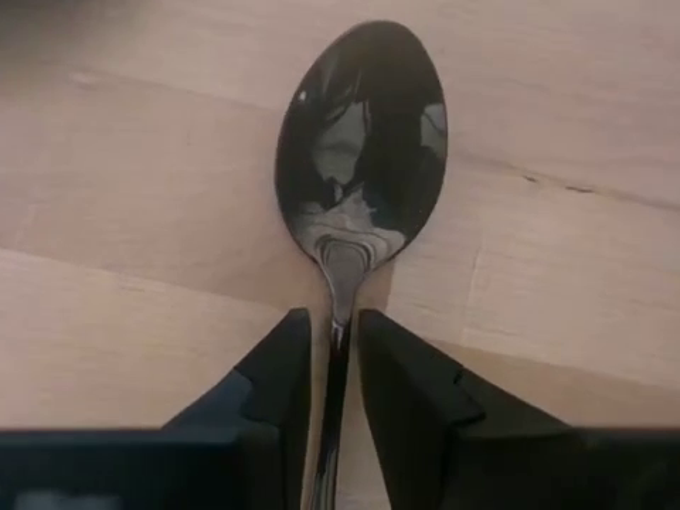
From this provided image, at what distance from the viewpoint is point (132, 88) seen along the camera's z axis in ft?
0.336

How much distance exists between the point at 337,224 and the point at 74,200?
6.0cm

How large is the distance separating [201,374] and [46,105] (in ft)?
0.234

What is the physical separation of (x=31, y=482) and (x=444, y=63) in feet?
0.366

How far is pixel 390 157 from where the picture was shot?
0.095 meters

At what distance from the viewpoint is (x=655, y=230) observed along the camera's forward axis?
0.112 metres

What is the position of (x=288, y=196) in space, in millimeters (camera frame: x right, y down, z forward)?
(-11, -12, 94)

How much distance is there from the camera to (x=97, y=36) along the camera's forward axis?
103 millimetres

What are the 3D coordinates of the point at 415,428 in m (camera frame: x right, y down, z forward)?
(0.011, 0.026, 0.070)

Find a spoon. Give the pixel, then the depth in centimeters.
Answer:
(360, 142), 9.4 centimeters

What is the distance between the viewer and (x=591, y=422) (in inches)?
4.17

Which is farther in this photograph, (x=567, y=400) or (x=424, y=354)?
(x=567, y=400)

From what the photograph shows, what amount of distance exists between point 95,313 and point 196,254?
0.084ft

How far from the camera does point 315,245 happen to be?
0.094 metres

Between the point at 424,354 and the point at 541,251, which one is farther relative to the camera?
the point at 541,251

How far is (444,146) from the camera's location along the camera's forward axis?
0.098 meters

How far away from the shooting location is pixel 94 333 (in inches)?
3.78
